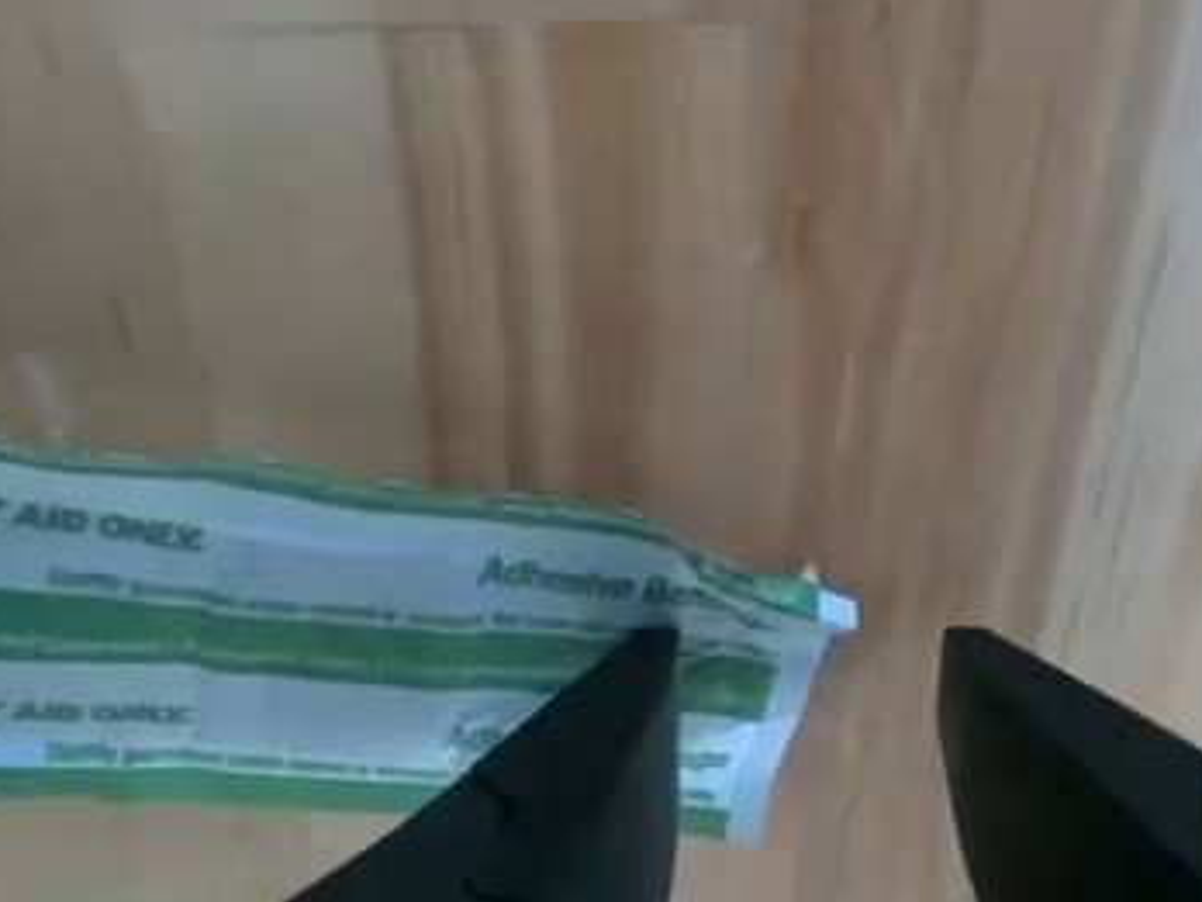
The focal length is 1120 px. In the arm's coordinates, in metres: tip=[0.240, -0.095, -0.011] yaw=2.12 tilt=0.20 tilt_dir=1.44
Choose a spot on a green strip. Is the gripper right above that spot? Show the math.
Green strip: at (284, 637)
Going straight down, the gripper lands at: (820, 640)
Gap right in the picture ≈ -0.051 m
Gap up in the picture ≈ 0.007 m
Picture right, in the arm's axes = (cos(yaw), sin(yaw)) = (cos(2.12), sin(2.12)) = (-0.522, 0.853)
Picture up, in the arm's axes = (-sin(yaw), cos(yaw)) = (-0.853, -0.522)
Move = gap right × picture right + gap up × picture up = -0.051 × (-0.522, 0.853) + 0.007 × (-0.853, -0.522) = (0.021, -0.047) m
Target = tip + move = (0.240, -0.095) + (0.021, -0.047) = (0.261, -0.142) m
Length of the move = √(0.021² + (-0.047)²) = 0.051 m
Lined up (within 0.02 m)? 0.051 ≥ 0.02, so no
